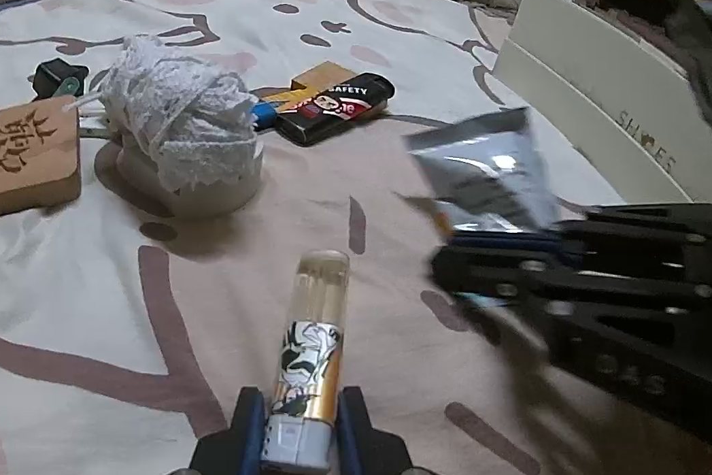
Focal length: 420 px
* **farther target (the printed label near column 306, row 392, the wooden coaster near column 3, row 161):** wooden coaster
